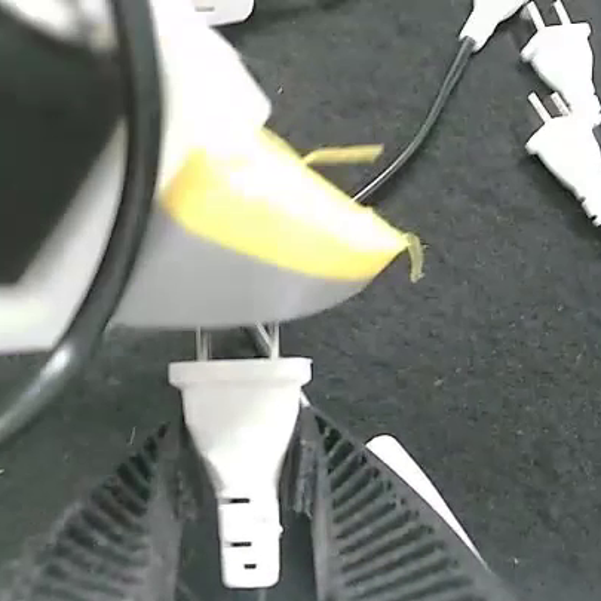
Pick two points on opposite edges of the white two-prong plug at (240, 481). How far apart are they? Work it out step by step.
Real size: about 4.1 cm
Opposite edges: (240, 359), (240, 588)
Size in pixels = 588 - 359 = 229 px
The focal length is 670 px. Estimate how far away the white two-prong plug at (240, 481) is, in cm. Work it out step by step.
Depth = focal length * real size / size in pixels = 670 * 4.1 / 229 = 12.0 cm
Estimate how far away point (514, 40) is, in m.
0.261
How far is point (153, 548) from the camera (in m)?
0.094
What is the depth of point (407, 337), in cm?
21.0
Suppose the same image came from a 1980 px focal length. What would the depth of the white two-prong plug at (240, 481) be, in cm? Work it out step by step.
Depth = focal length * real size / size in pixels = 1980 * 4.1 / 229 = 35.4 cm
